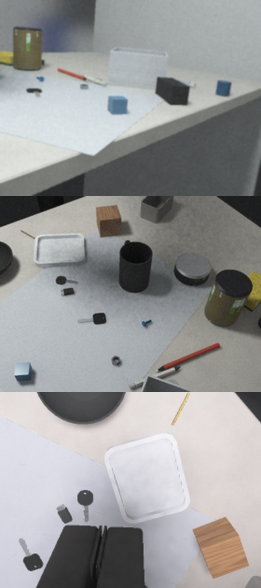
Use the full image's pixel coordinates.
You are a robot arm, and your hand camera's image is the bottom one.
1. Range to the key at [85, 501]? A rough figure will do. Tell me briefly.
The depth of the key at [85, 501] is 47 cm.
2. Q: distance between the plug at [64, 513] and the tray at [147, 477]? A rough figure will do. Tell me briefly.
The estimated distance from the tray at [147, 477] to the plug at [64, 513] is 14 cm.
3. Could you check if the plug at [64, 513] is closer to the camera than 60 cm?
Yes.
